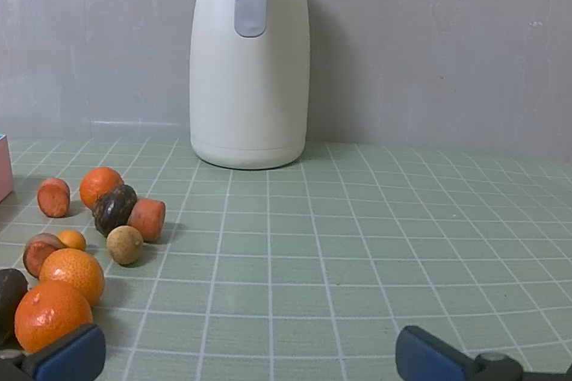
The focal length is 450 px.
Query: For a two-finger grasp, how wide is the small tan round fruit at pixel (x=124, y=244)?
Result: 2.5 cm.
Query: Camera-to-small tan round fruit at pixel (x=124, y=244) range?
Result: 29.0 cm.
